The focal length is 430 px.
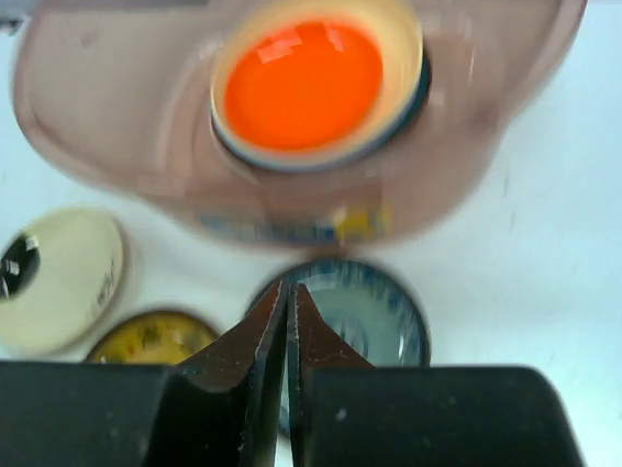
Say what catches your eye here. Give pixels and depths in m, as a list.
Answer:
- light blue plate (378, 311): 0.341 m

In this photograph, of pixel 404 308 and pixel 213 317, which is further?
pixel 213 317

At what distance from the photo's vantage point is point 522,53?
1.395 ft

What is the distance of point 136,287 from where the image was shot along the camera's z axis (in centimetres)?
41.0

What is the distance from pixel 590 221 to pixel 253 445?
1.192 ft

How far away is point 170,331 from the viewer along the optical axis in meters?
0.373

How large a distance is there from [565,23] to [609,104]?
106 millimetres

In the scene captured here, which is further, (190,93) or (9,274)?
(190,93)

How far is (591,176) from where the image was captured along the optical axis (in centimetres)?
35.7

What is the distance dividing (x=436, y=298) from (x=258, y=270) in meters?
0.155

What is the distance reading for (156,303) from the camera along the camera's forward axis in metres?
0.397

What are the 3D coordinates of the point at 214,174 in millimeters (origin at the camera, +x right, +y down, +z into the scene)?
(-99, -61, 445)

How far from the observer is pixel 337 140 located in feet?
1.206

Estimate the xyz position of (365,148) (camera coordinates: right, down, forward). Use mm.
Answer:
(45, -70, 360)

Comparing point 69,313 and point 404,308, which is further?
point 69,313

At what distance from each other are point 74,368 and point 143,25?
2.188 feet

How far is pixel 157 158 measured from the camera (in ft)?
1.559

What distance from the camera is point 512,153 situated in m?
0.382
